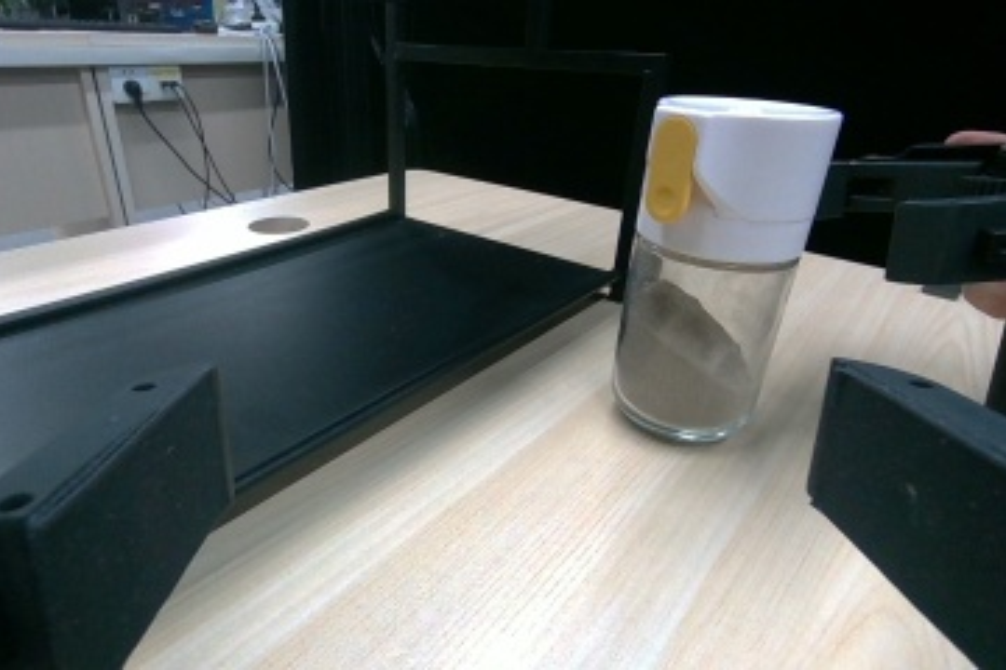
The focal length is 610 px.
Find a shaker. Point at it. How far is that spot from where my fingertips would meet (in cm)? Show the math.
Where the fingertips would meet: pixel (521, 376), depth ≈ 11.4 cm
Shaker: pixel (739, 152), depth ≈ 18.7 cm
Ahead = object depth − fingertip depth = 18.7 − 11.4 = 7.3 cm
Right of the fingertips ≈ 7.4 cm
Down from the fingertips ≈ -6.4 cm
Distance = √(ahead² + right² + down²) = √(7.3² + 7.4² + (-6.4)²) = 12.2 cm
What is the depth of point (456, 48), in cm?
40.1
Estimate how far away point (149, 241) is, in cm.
46.6
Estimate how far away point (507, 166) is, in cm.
121.5
